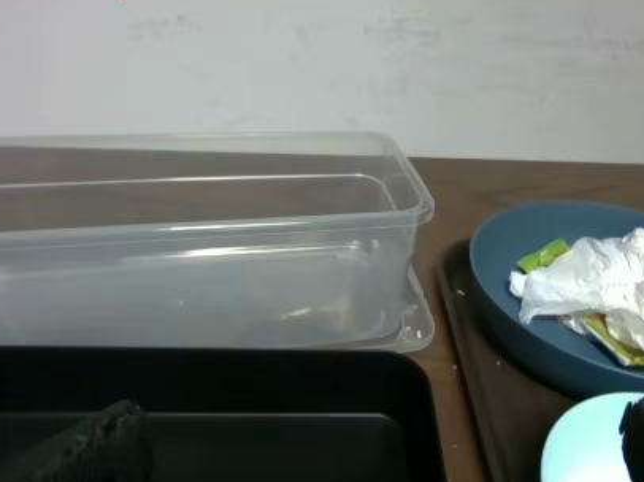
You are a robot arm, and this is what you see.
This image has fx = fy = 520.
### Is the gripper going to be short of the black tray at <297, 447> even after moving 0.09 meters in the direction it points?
yep

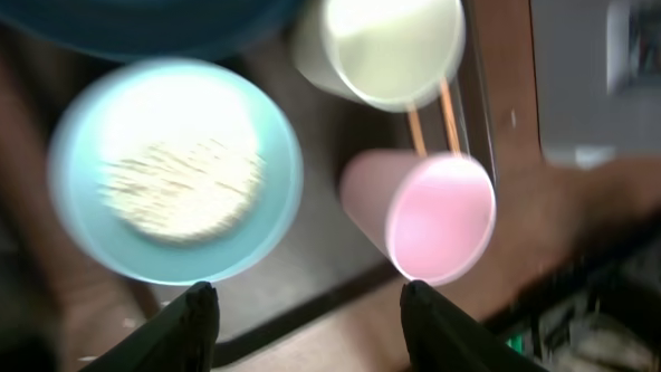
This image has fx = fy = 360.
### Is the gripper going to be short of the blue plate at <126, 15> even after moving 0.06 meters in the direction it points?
yep

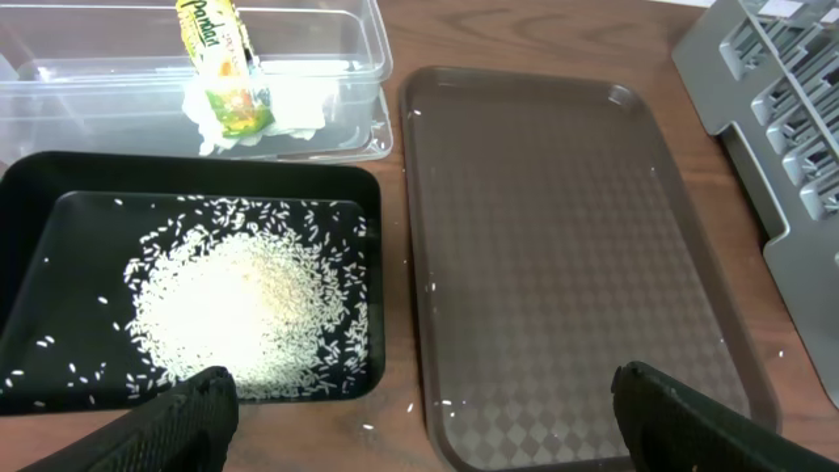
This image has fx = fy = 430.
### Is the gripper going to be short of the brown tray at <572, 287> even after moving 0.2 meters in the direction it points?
yep

